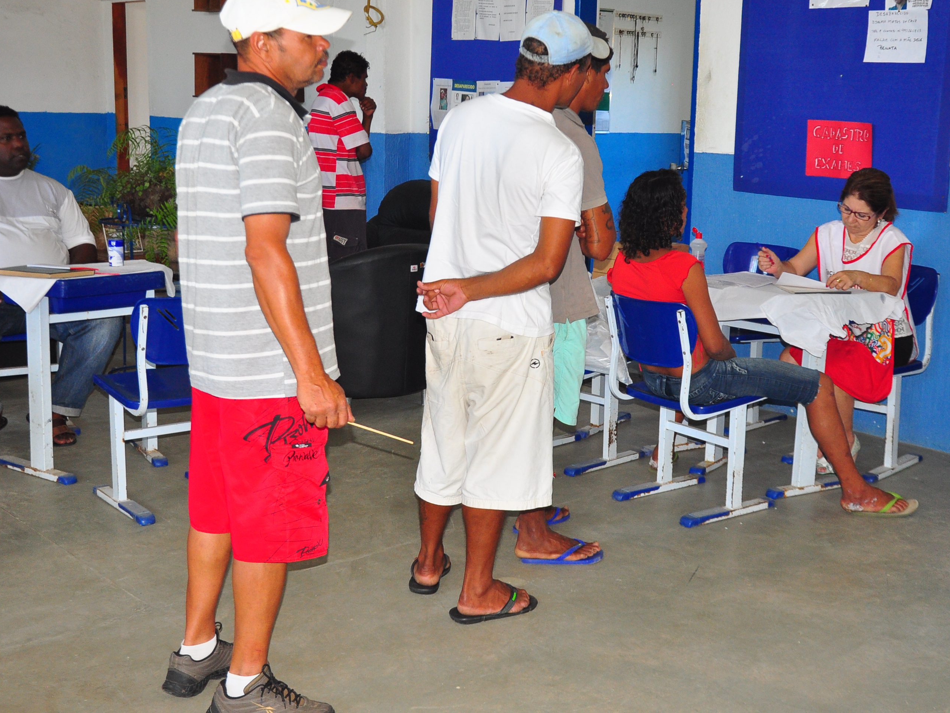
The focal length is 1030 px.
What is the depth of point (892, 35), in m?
4.477
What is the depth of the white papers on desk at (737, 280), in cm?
425.0
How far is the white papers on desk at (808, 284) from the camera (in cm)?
409.0
